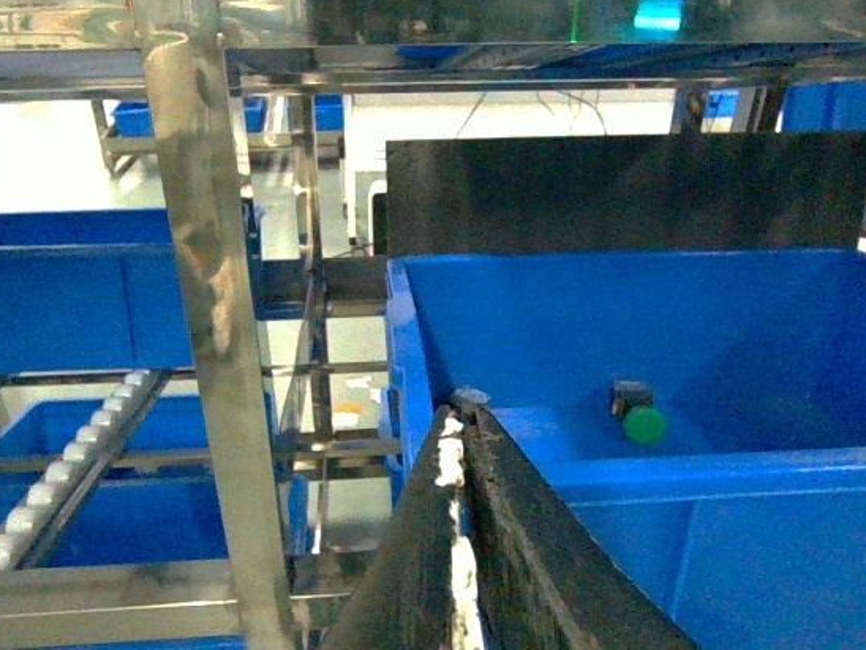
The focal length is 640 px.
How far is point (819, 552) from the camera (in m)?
0.335
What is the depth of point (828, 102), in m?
1.022
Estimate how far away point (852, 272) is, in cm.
62.3
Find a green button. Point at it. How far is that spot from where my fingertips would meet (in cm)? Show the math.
Where the fingertips would meet: at (457, 426), depth ≈ 10.0 cm
Green button: at (645, 424), depth ≈ 58.4 cm
Forward = object depth − fingertip depth = 58.4 − 10.0 = 48.4 cm
Right of the fingertips ≈ 21.4 cm
Down from the fingertips ≈ 10.8 cm
Total distance = √(forward² + right² + down²) = √(48.4² + 21.4² + 10.8²) = 54.0 cm
